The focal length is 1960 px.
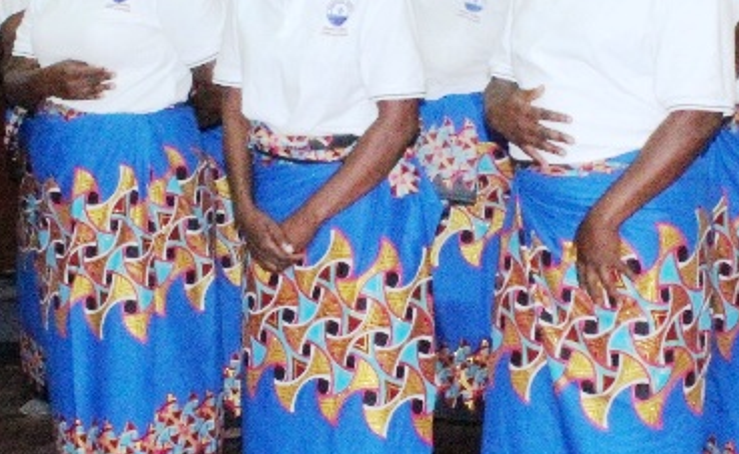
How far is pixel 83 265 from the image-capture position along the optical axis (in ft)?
15.6

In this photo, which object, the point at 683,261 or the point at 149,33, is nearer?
the point at 683,261

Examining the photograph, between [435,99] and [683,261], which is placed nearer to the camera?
[683,261]

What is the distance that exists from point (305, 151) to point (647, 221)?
763 millimetres

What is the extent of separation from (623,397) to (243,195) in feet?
3.10

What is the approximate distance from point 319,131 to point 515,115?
18.0 inches

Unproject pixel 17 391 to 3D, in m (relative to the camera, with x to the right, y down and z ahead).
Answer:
(-1.25, 0.58, 6.95)

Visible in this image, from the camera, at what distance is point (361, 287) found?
416 cm

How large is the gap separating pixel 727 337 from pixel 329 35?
4.09 feet

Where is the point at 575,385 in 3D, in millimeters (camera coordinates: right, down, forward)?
(408, 313, 3894)

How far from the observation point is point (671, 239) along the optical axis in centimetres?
385

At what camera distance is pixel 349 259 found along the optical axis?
414 cm

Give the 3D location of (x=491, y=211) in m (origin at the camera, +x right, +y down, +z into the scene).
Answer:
(0.34, -0.04, 5.50)

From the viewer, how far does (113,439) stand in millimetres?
4778

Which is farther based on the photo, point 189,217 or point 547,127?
point 189,217

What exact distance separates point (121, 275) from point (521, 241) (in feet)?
3.88

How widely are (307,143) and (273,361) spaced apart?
49 cm

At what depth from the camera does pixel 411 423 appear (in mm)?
4218

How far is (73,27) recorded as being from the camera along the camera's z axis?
4.69 m

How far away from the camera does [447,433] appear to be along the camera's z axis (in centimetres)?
642

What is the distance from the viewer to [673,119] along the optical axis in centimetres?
374
